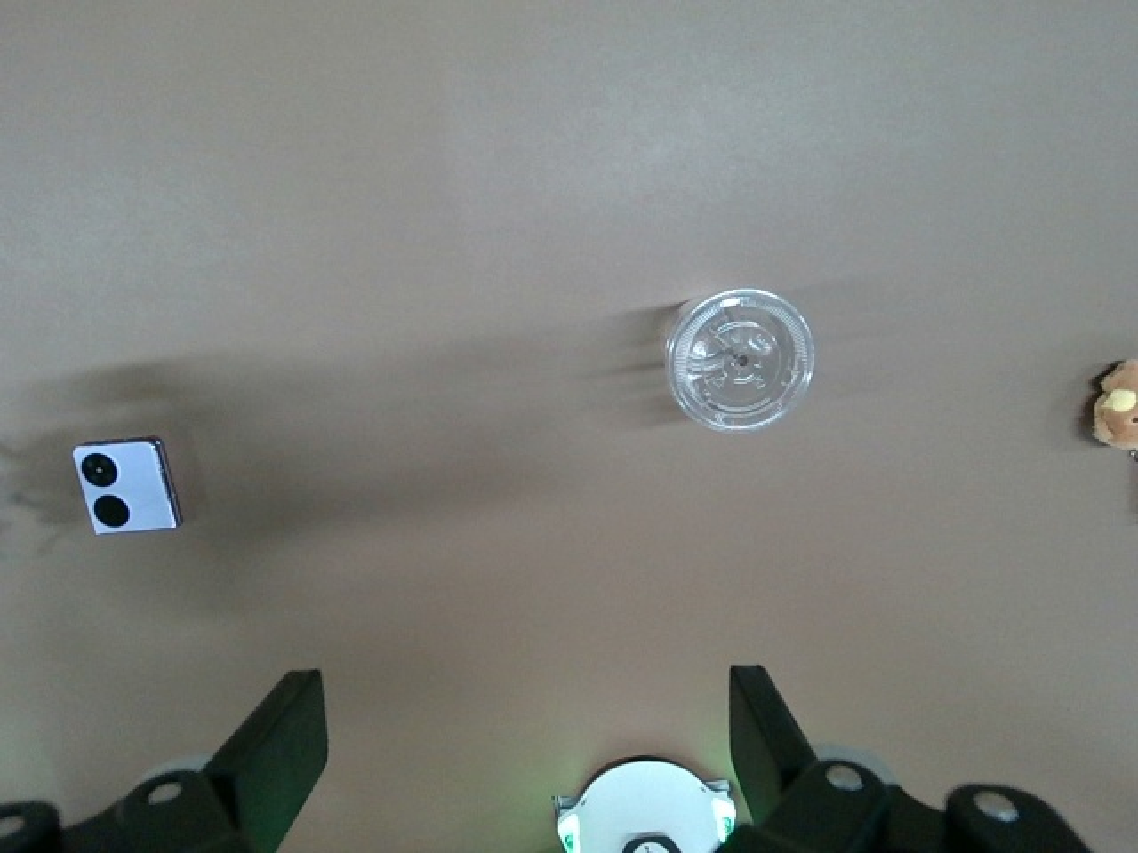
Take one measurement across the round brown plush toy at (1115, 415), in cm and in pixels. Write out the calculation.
Actual span ≈ 6.9 cm
Opposite edges: (1115, 368), (1115, 446)
Span in the image = 446 - 368 = 78 px
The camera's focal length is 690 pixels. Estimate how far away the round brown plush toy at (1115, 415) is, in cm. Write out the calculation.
Depth = focal length × actual span / span in the image = 690 × 6.9 / 78 = 61.0 cm
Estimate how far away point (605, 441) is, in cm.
61.8
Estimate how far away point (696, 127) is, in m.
0.547
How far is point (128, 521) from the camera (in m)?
0.620
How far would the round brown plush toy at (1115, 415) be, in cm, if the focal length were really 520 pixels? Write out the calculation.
Depth = focal length × actual span / span in the image = 520 × 6.9 / 78 = 46.0 cm
